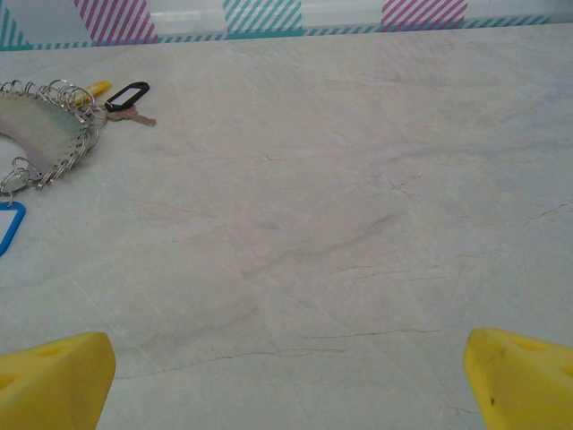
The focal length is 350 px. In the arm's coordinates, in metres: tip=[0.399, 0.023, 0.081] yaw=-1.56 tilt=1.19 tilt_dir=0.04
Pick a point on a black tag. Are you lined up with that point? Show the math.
Black tag: pixel (134, 91)
Going straight down, the gripper lands at: (299, 413)
Offset right in the image ≈ -0.144 m
Offset up in the image ≈ 0.268 m
Image right, in the arm's axes = (cos(yaw), sin(yaw)) = (cos(-1.56), sin(-1.56)) = (0.011, -1.000)
Image up, in the arm's axes = (-sin(yaw), cos(yaw)) = (1.000, 0.011)
Move = offset right × image right + offset up × image up = -0.144 × (0.011, -1.000) + 0.268 × (1.000, 0.011) = (0.266, 0.147) m
New position = tip + move = (0.399, 0.023) + (0.266, 0.147) = (0.665, 0.170) m
Distance to move = √(0.266² + 0.147²) = 0.304 m
Lined up (within 0.02 m)? 0.304 ≥ 0.02, so no
